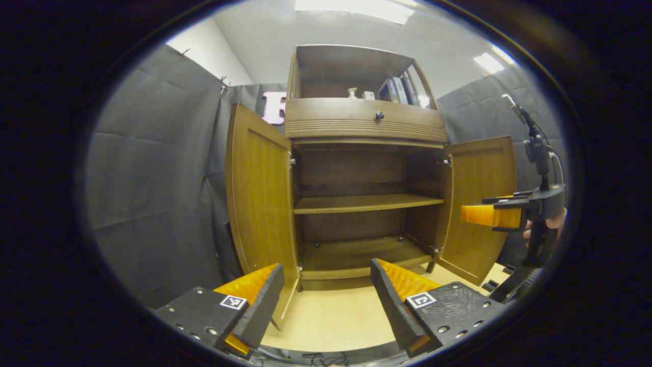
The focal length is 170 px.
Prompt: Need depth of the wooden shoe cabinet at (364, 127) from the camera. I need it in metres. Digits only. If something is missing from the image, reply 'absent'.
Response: 0.451

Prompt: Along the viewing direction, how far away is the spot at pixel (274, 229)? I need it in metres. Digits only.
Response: 0.324

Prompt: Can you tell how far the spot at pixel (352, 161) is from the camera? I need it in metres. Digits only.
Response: 0.797

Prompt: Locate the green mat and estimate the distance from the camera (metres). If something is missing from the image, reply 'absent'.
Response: absent

